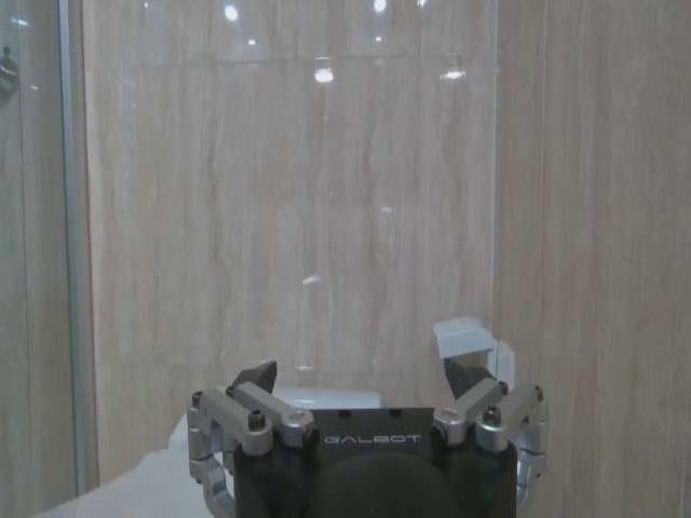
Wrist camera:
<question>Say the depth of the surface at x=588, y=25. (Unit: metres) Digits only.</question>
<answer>0.471</answer>
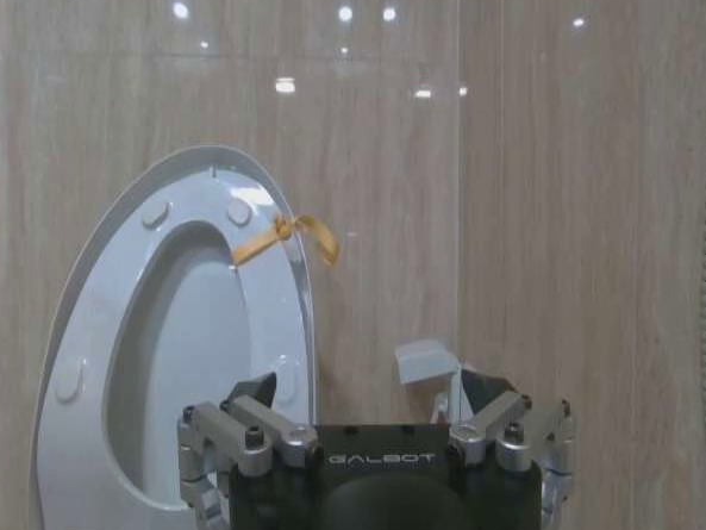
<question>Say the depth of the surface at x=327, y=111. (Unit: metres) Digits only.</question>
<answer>0.867</answer>
